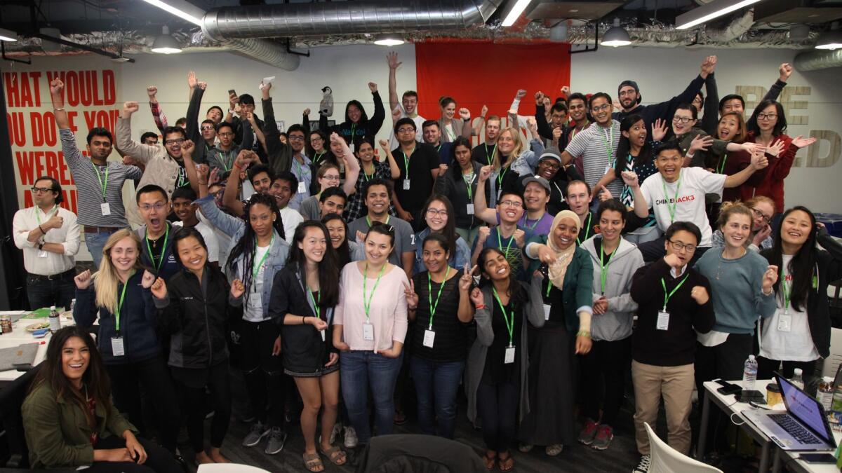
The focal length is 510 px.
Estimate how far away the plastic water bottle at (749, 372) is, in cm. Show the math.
Opposite edges: (752, 354), (748, 390)
Actual span ~ 19.5 cm
Apparent span = sqrt((752 - 748)**2 + (390 - 354)**2) = 36 px
Distance = focal length * actual span / apparent span = 510 * 19.5 / 36 = 276.2 cm
